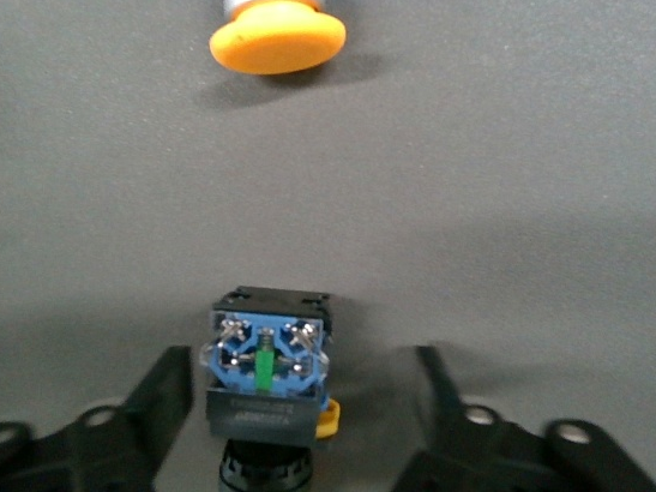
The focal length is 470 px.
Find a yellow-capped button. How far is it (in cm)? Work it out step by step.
Location: (276, 35)
Edges: (209, 41), (344, 29)
Apparent span = sqrt((344 - 209)**2 + (41 - 29)**2) = 136 px
Actual span ~ 3.7 cm
Depth = focal length * actual span / apparent span = 470 * 3.7 / 136 = 12.8 cm
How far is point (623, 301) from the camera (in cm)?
14.8
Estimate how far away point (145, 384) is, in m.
0.13
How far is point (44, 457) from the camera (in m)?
0.10
